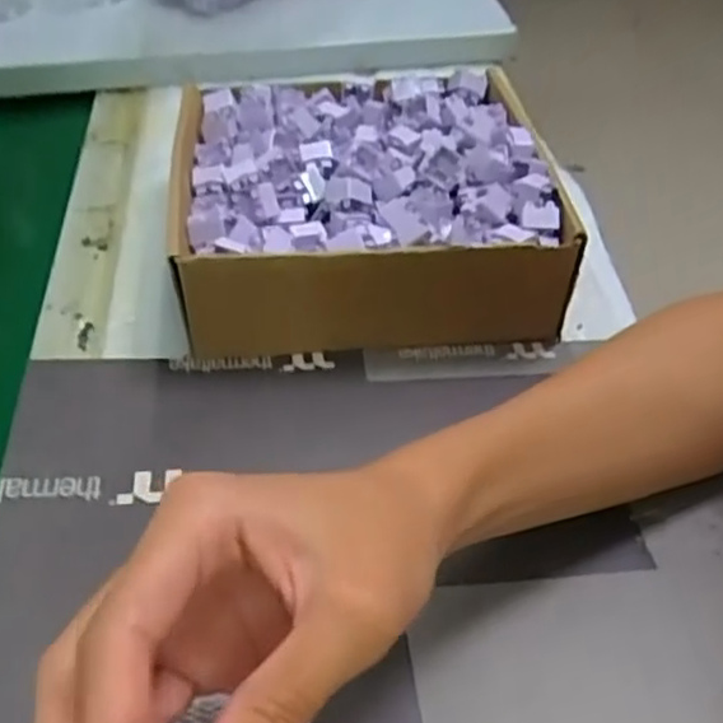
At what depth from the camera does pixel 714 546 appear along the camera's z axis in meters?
0.37

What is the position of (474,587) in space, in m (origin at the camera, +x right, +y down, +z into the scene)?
(0.046, 0.092, 0.341)

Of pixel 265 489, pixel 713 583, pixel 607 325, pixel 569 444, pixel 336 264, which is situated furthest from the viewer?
pixel 607 325

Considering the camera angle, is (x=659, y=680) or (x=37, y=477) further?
(x=37, y=477)

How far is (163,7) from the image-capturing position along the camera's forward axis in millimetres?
717

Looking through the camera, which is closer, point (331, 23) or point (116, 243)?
point (116, 243)

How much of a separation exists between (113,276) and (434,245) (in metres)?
0.21

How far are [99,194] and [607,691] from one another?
43.9 centimetres

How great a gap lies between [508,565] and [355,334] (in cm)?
14.4

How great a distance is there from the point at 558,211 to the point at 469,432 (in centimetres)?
17.8

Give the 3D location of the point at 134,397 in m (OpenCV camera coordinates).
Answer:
(-0.111, 0.018, 0.409)

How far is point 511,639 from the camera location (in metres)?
0.33

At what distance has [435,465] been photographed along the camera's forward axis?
0.27m

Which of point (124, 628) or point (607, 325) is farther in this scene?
point (607, 325)

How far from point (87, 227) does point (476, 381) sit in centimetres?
28.0

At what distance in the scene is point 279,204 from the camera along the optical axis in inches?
18.68

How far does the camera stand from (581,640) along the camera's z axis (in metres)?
0.33

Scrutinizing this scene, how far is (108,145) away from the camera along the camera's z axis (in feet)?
2.04

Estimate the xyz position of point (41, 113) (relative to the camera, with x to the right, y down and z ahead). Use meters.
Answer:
(-0.264, -0.204, 0.686)

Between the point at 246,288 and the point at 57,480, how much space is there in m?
0.12

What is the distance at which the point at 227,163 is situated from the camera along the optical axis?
49.4 centimetres

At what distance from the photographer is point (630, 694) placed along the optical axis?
31.6 centimetres

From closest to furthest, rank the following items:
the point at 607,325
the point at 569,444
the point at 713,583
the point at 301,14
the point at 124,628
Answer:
the point at 124,628
the point at 569,444
the point at 713,583
the point at 607,325
the point at 301,14
